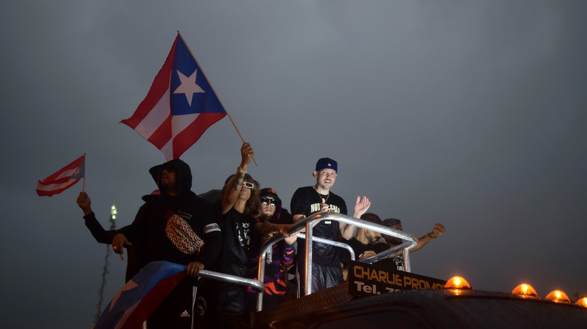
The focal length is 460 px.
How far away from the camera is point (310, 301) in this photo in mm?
3283

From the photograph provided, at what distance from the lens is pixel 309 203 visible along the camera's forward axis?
5867 mm

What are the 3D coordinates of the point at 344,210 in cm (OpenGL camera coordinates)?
(69, -63, -616)

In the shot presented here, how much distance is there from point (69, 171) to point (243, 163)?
4.50 metres

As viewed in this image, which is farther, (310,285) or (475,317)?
(310,285)

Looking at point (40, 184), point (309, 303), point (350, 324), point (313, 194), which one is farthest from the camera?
point (40, 184)

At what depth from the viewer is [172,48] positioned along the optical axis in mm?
6627

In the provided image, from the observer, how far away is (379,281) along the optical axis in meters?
2.70

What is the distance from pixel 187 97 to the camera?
21.2 ft

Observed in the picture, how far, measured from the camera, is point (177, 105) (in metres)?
6.44

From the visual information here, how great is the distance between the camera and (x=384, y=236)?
719cm

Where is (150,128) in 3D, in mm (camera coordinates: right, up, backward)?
(-2006, 499, -6429)

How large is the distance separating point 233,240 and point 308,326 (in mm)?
2944

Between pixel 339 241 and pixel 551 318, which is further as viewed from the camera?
pixel 339 241

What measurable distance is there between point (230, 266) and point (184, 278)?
0.84 metres

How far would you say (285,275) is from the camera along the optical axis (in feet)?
18.3

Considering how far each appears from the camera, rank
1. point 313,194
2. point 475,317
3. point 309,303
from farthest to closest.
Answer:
point 313,194 > point 309,303 > point 475,317

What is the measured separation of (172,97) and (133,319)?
145 inches

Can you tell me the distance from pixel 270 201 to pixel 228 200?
0.77 metres

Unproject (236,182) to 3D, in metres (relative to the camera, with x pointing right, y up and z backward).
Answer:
(-0.66, -0.20, -5.25)

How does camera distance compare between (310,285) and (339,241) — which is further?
(339,241)

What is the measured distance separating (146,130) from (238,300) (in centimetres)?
306

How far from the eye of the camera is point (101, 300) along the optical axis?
791 inches
